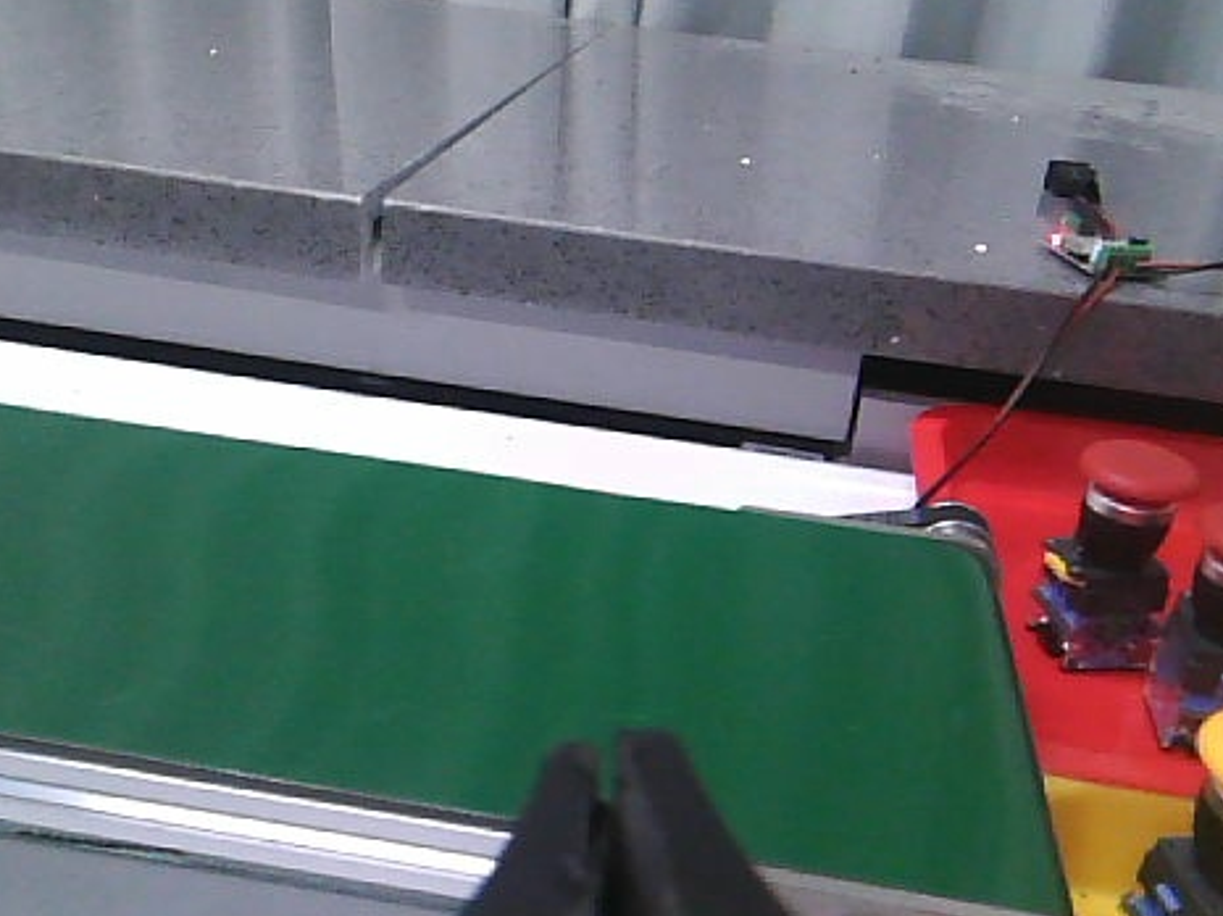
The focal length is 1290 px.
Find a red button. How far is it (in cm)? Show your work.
Location: (1140, 475)
Edge pixels: (1084, 473), (1198, 473)
Size in the image = 1198 - 1084 = 114 px
Real size: about 3.6 cm
Depth = focal length * real size / size in the image = 1290 * 3.6 / 114 = 40.7 cm
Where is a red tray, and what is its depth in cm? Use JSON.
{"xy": [1092, 727], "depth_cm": 42.8}
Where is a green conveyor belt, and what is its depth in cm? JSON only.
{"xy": [203, 601], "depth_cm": 33.0}
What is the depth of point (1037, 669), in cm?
45.5
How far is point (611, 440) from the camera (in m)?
0.597
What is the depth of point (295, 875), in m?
0.281
